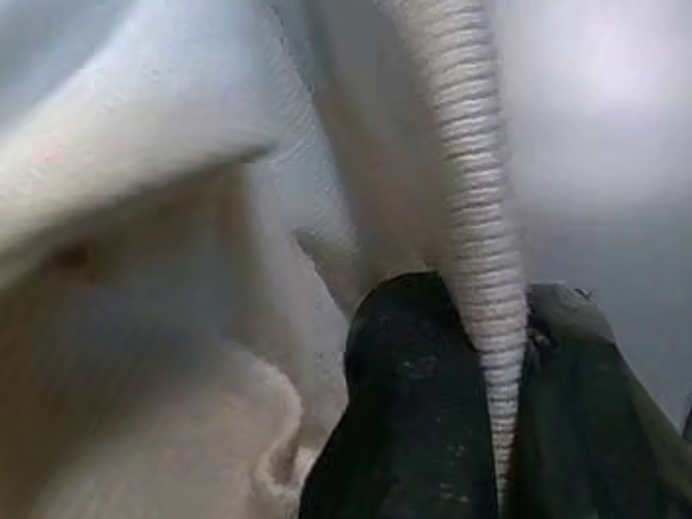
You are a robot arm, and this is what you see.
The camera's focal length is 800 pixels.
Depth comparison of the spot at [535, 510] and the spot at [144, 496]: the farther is the spot at [144, 496].
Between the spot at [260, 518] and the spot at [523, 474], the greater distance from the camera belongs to the spot at [260, 518].
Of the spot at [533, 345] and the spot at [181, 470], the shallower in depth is the spot at [533, 345].
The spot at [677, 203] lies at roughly 21.0 centimetres from the camera.
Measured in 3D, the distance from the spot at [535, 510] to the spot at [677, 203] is 17.0 centimetres.
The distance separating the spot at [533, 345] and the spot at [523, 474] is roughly 1.2 centimetres.
